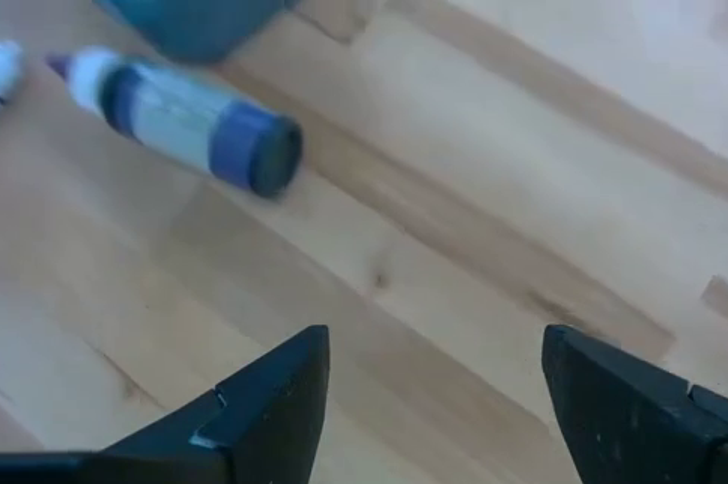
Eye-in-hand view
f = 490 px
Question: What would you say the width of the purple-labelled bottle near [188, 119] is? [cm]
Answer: approximately 3.1 centimeters

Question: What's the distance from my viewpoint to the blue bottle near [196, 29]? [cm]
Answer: approximately 21.6 centimeters

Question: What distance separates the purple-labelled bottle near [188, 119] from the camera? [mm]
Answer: approximately 189 millimeters

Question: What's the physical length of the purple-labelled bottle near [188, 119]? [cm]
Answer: approximately 12.0 centimeters

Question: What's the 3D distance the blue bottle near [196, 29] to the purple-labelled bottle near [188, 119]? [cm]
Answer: approximately 5.6 centimeters

